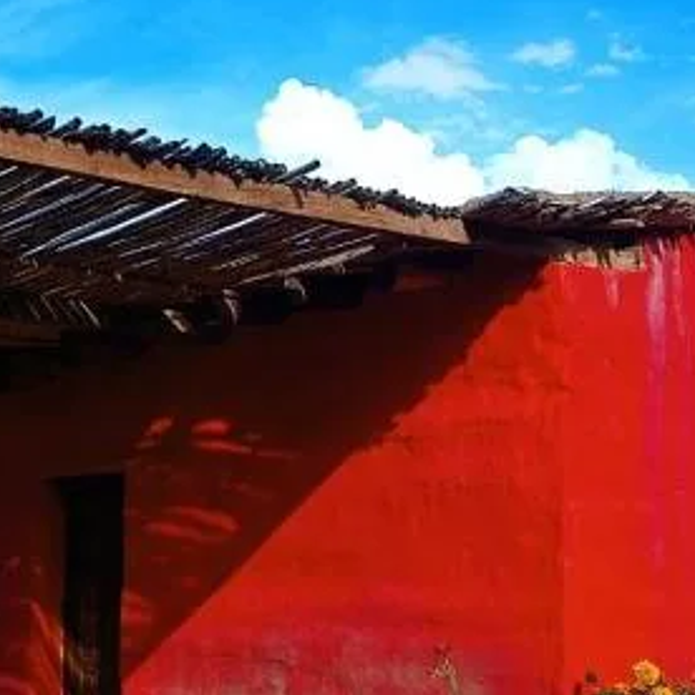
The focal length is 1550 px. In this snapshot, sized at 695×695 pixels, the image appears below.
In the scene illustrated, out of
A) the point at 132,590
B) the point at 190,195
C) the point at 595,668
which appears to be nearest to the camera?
the point at 190,195

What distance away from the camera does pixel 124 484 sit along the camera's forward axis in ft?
28.2

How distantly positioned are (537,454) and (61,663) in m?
3.96

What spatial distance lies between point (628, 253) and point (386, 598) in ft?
6.09

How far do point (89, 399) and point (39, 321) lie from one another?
1.12 meters

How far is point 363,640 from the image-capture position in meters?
6.98

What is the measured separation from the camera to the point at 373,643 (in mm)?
6934

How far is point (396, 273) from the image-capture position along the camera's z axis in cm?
706

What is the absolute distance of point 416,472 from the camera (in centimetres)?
687

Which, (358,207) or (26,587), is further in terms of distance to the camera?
(26,587)

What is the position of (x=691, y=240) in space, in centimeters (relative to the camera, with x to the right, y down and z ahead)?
(153, -48, 697)

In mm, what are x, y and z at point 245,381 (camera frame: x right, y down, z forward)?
(-509, 171, 7769)

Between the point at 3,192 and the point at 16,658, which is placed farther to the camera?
the point at 16,658

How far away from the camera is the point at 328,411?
7319 millimetres

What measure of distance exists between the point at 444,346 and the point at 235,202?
1.86 meters

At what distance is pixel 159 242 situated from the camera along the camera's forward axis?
629 cm

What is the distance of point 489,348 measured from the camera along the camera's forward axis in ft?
21.8

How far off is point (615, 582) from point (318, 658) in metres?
1.54

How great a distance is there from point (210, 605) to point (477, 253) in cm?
237

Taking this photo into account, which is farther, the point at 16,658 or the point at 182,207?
the point at 16,658

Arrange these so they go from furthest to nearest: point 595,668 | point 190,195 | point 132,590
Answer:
point 132,590 → point 595,668 → point 190,195

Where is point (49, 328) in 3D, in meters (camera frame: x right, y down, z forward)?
(-1.55, -0.10, 8.07)

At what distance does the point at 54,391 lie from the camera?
30.1ft
